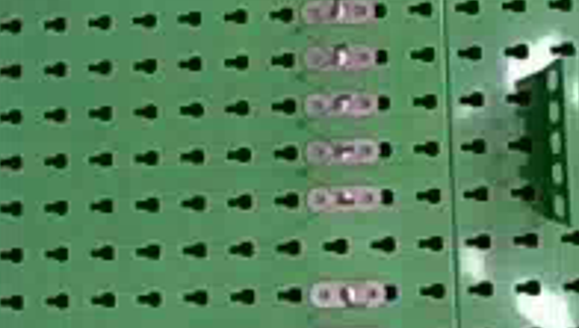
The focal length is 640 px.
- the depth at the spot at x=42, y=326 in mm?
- 705mm.
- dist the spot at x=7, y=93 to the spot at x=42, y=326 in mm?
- 256mm.
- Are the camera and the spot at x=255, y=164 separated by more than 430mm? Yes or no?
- Yes.
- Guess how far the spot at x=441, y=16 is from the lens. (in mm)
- 672mm.
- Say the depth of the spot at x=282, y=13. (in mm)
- 700mm.
